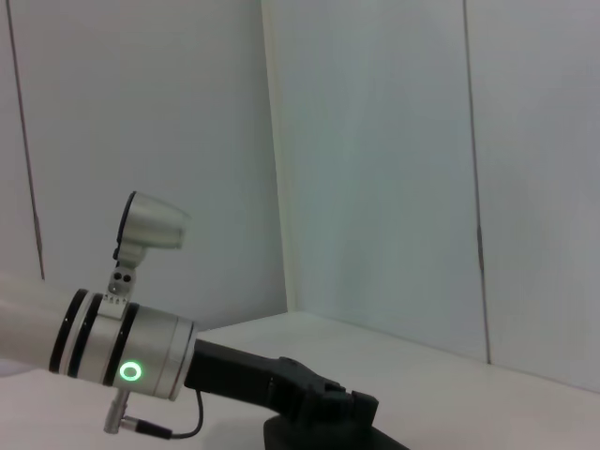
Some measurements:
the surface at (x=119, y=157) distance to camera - 80.6cm
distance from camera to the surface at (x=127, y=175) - 81.4cm
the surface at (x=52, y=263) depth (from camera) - 76.6cm
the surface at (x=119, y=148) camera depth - 80.6cm
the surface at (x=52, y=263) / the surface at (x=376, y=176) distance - 44.8cm
